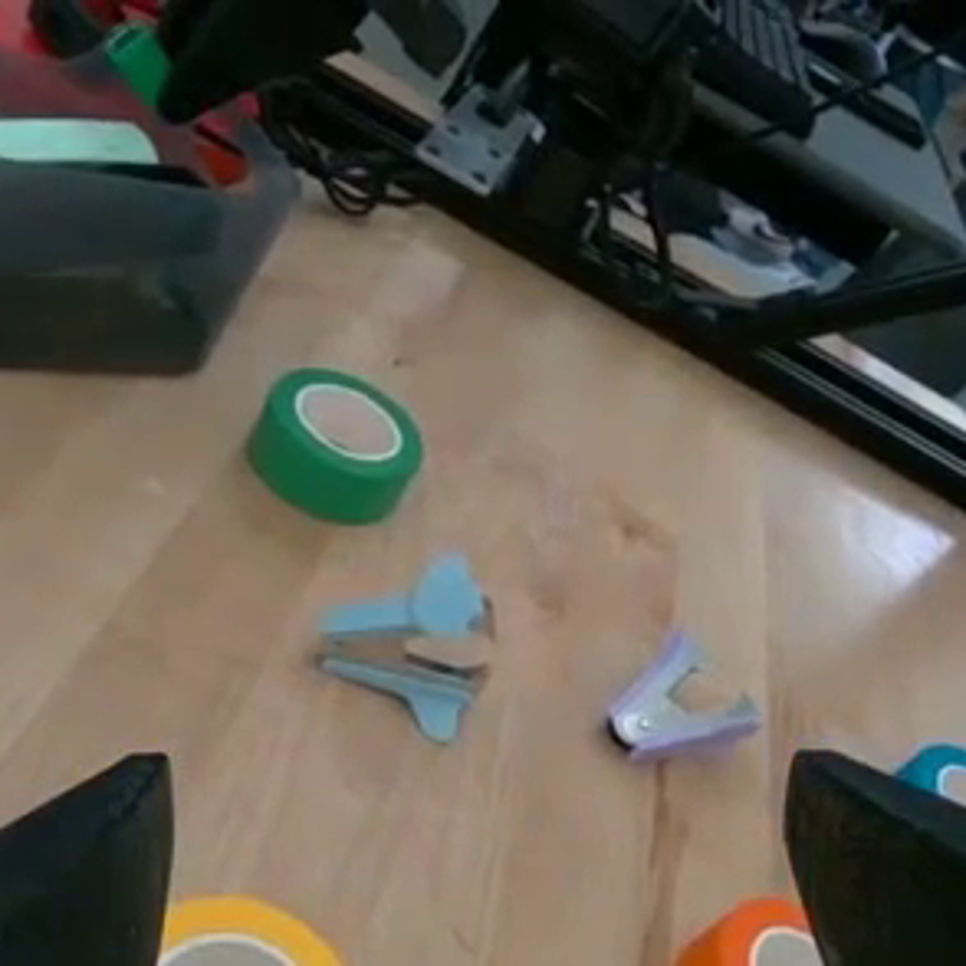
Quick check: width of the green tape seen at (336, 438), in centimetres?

I'd put it at 5.9 cm.

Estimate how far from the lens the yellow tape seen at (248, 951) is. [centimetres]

Roughly 24.0 cm.

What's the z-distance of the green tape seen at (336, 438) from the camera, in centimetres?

I'd say 38.9 cm.

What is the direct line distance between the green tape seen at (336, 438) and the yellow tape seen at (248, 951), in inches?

I get 8.0 in.

